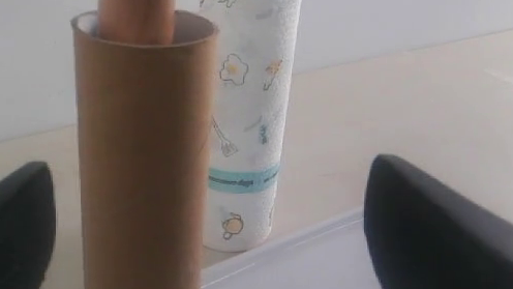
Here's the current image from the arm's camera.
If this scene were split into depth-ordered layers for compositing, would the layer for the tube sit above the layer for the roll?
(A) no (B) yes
(B) yes
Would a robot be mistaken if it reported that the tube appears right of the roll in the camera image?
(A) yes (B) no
(A) yes
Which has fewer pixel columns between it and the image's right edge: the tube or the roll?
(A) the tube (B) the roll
(B) the roll
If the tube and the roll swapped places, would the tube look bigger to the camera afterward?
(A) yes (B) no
(B) no
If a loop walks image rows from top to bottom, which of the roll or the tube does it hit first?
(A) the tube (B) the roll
(B) the roll
